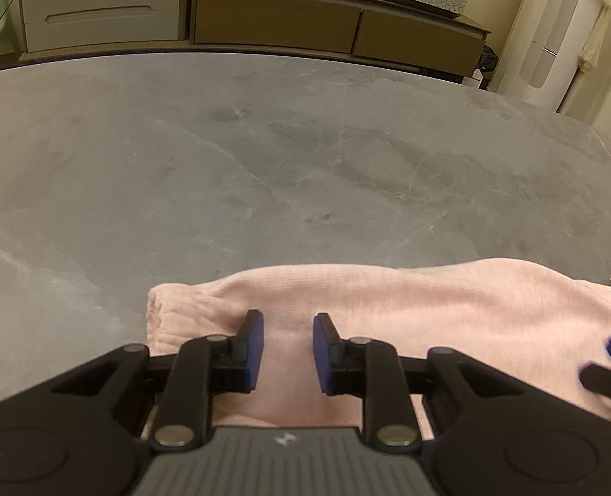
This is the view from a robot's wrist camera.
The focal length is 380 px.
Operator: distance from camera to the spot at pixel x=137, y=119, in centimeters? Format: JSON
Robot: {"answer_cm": 27.1}
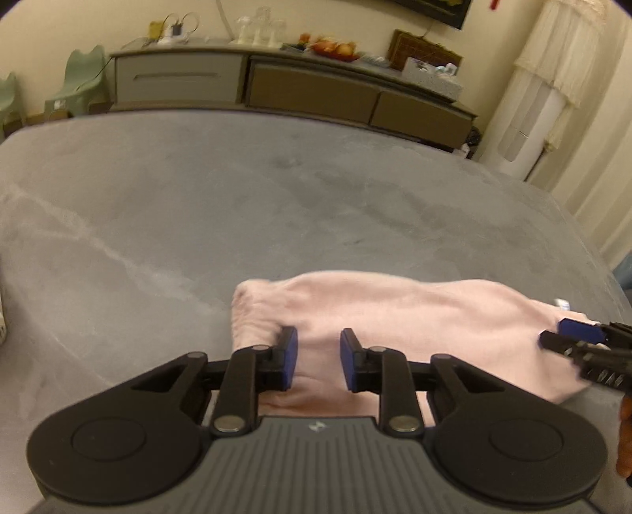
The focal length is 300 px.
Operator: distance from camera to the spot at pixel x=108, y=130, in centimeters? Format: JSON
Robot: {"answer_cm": 29.9}
